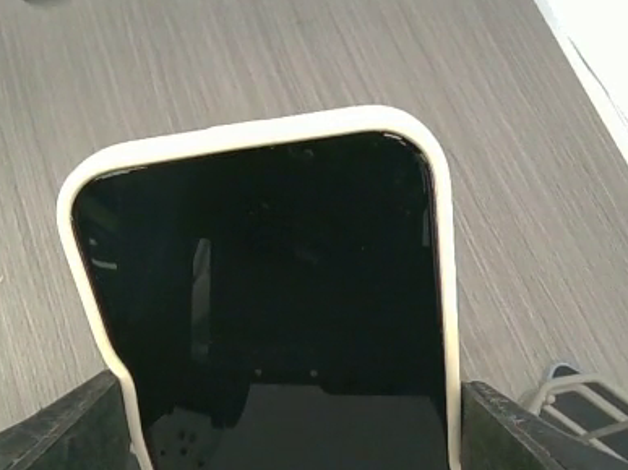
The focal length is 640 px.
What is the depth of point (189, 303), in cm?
13.1
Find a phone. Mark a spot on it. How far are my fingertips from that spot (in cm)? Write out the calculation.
Where the fingertips would meet: at (294, 394), depth ≈ 14.9 cm
Phone: at (262, 264), depth ≈ 12.7 cm
Ahead = object depth - fingertip depth = 12.7 - 14.9 = -2.2 cm
Right of the fingertips ≈ -0.6 cm
Down from the fingertips ≈ -2.8 cm
Distance = √(ahead² + right² + down²) = √((-2.2)² + (-0.6)² + (-2.8)²) = 3.6 cm
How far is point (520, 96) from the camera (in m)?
0.642
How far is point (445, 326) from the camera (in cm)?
13.4
